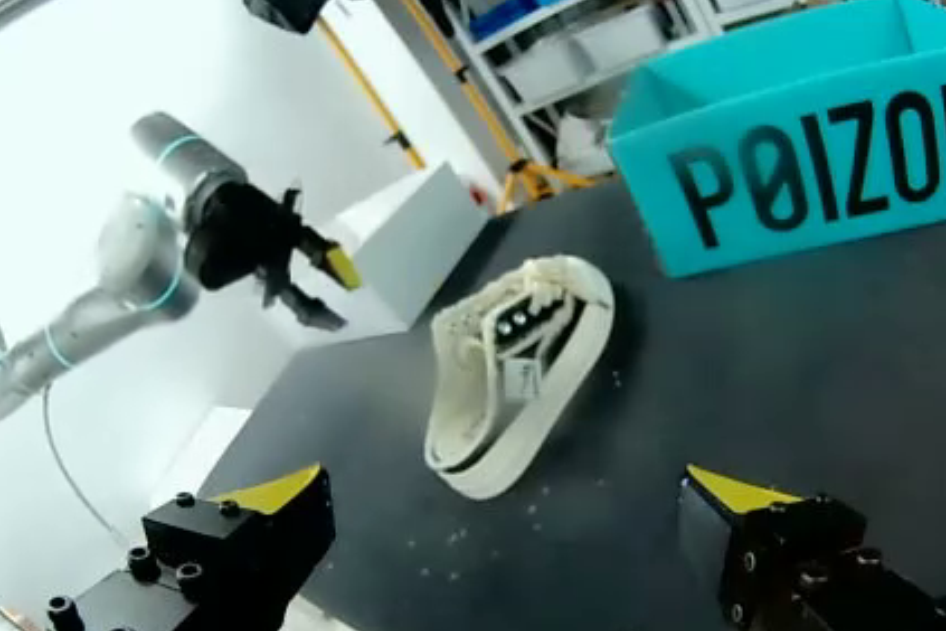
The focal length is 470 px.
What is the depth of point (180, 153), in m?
0.396
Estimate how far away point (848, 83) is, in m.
0.255
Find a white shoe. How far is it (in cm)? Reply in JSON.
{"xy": [517, 345], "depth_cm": 37.7}
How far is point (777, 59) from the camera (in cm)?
47.2
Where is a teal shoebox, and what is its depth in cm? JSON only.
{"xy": [859, 117], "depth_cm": 26.7}
